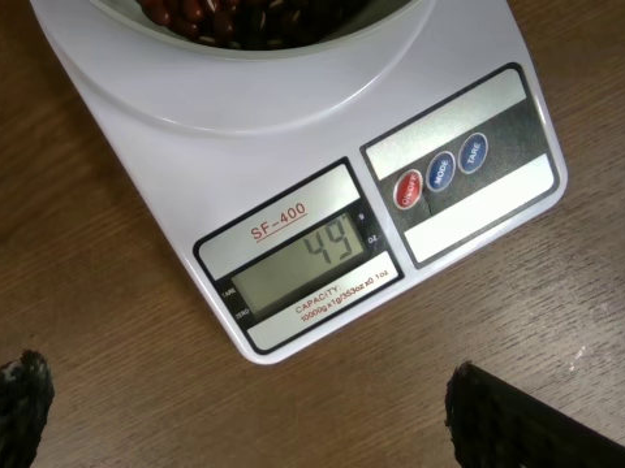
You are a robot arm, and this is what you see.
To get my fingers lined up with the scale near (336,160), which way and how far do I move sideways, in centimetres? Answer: 3.1 cm to the right
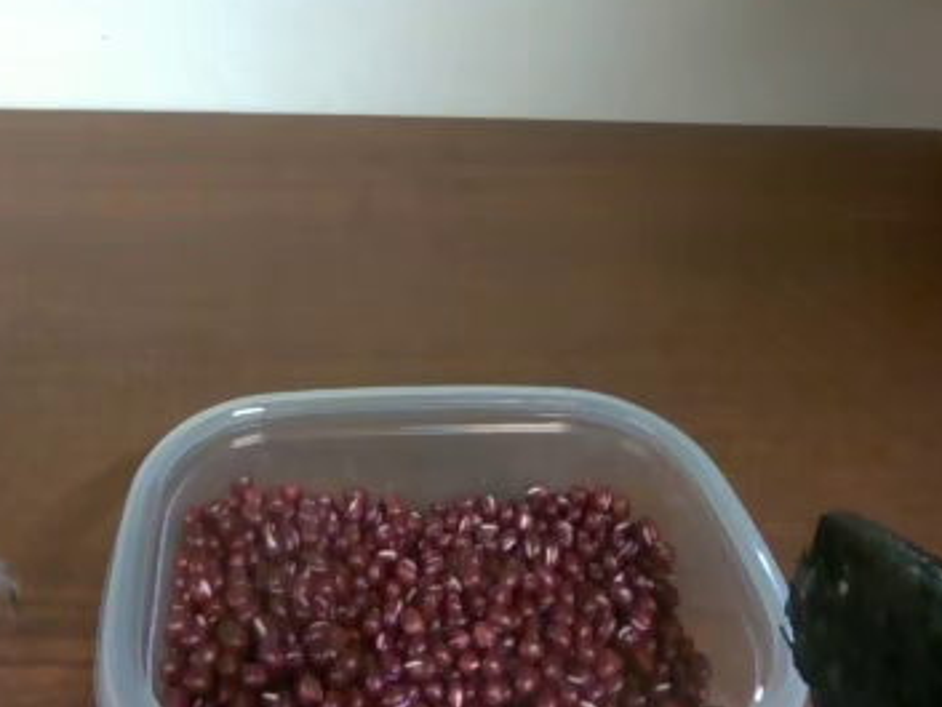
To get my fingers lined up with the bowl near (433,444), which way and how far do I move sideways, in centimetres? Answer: 1.1 cm to the right
